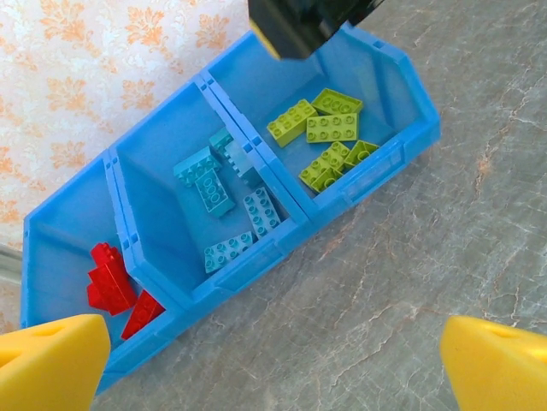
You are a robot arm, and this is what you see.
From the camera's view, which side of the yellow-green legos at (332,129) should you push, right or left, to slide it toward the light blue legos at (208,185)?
right
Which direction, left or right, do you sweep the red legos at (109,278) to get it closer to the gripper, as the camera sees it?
right
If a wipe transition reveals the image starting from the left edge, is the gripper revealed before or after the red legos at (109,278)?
after
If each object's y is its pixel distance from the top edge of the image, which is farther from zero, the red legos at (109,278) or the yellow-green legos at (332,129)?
the red legos
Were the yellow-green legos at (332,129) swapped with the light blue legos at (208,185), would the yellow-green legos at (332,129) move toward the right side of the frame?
no
